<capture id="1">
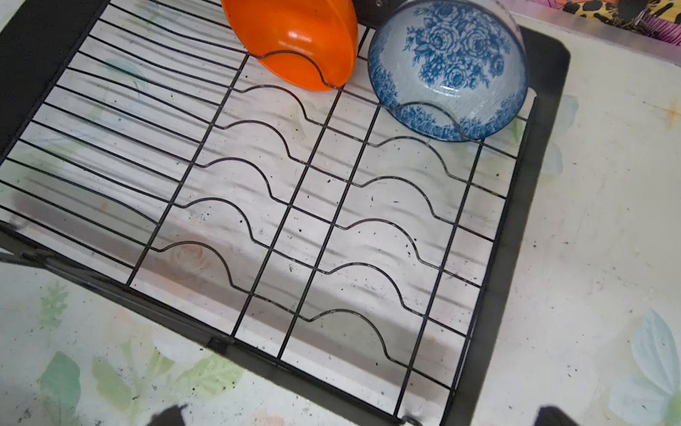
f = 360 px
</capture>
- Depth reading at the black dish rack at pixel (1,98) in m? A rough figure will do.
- About 0.30 metres
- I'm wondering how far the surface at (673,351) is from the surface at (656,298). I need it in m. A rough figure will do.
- About 0.04 metres
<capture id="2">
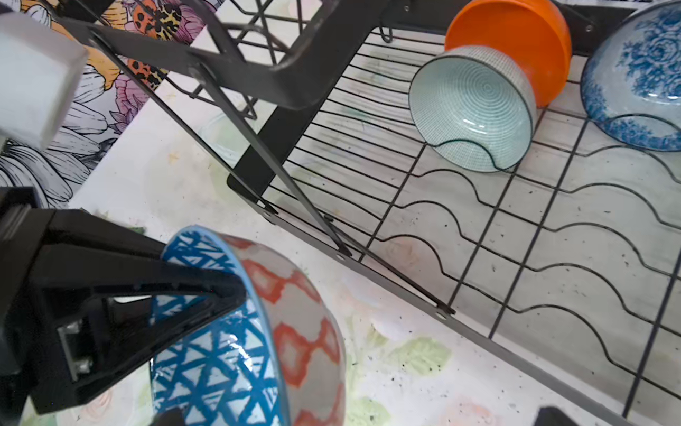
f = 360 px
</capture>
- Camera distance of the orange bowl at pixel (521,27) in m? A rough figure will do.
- About 0.29 metres
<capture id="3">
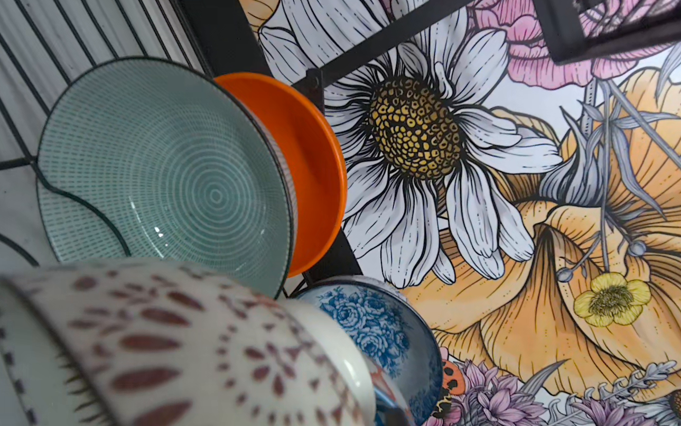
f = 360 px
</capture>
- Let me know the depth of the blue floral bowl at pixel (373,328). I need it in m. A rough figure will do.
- About 0.27 metres
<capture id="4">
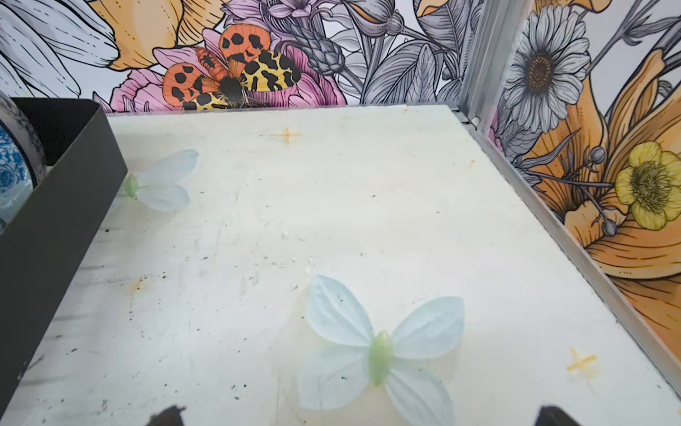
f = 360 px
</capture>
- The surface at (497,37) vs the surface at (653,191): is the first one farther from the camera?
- Yes
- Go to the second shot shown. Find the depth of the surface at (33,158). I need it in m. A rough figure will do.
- About 0.60 metres
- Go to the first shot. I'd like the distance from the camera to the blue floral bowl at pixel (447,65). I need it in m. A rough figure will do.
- About 0.30 metres
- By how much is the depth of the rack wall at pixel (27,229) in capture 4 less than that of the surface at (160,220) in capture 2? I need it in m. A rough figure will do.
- 0.32 metres
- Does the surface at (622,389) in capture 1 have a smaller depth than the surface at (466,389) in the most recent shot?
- No
